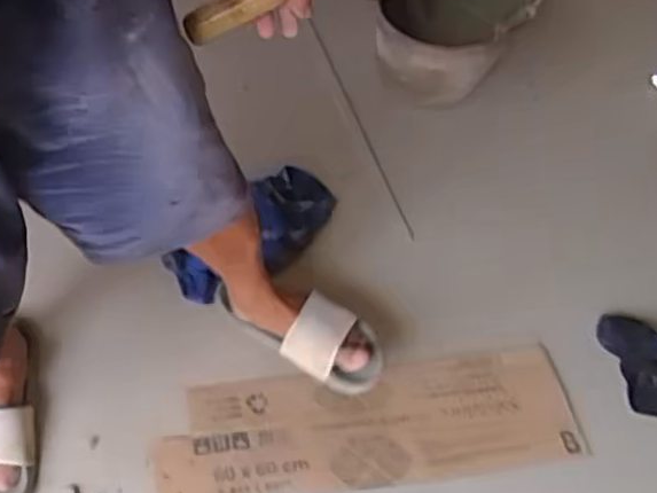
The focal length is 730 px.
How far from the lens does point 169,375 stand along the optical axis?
1092 millimetres

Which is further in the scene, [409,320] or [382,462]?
[409,320]

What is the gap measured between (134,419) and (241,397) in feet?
0.522

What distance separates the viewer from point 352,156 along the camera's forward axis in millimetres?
1342

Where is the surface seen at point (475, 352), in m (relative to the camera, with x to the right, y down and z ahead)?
(0.217, 0.160, 1.207)

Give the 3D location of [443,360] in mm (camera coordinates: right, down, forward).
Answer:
(166, 170, 1182)

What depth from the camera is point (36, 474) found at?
0.982 m

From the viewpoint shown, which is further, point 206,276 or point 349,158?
point 349,158

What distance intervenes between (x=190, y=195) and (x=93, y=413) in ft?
1.548

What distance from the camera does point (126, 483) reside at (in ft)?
3.299

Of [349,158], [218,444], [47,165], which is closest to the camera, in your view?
[47,165]

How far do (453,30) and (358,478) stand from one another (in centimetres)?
75.0

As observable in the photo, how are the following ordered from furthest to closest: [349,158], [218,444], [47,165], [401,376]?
1. [349,158]
2. [401,376]
3. [218,444]
4. [47,165]

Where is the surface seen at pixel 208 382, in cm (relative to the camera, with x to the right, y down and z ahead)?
(-18.2, 20.3, 110.2)

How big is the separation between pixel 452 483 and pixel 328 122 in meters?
0.636

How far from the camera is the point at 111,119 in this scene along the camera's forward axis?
0.632m

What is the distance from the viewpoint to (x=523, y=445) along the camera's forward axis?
113.9 cm

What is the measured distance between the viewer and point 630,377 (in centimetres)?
122.1

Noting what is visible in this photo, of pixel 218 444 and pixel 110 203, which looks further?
pixel 218 444

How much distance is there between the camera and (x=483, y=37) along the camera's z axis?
4.218 feet

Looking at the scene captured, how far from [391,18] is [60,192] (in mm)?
807

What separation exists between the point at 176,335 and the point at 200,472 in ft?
0.682

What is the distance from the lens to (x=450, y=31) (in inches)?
51.13
